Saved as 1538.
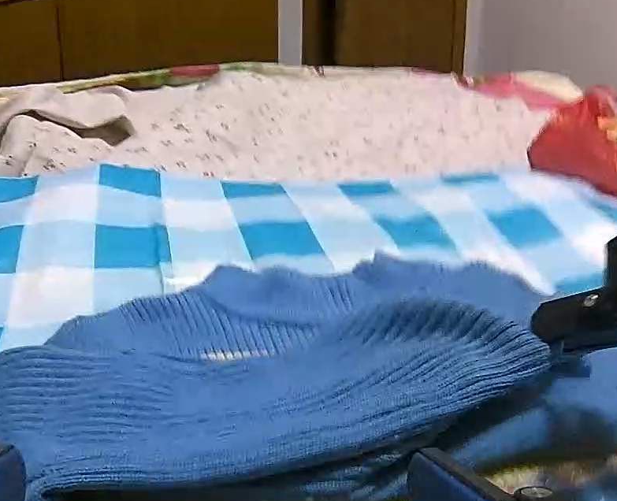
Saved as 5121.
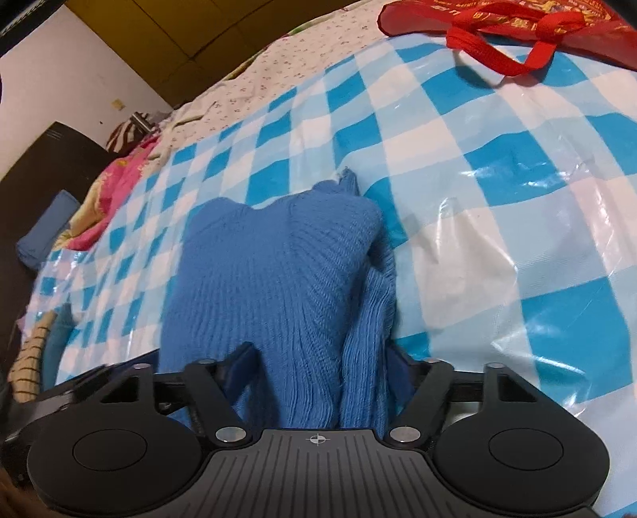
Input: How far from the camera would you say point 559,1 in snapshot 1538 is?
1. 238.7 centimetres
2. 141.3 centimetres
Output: 1
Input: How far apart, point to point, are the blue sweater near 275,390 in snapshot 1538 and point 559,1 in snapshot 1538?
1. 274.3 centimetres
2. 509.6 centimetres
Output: 1
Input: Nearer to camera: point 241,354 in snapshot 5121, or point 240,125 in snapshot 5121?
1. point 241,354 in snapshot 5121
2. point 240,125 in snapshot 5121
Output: 1
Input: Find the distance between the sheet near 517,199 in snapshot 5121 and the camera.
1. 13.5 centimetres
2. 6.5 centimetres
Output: 1
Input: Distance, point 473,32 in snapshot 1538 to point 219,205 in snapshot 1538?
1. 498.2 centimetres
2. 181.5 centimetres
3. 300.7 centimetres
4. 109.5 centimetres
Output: 3
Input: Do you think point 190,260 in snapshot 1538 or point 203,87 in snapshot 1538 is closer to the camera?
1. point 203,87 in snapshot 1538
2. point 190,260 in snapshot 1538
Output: 2
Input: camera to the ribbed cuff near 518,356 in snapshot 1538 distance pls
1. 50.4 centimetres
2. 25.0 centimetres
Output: 2
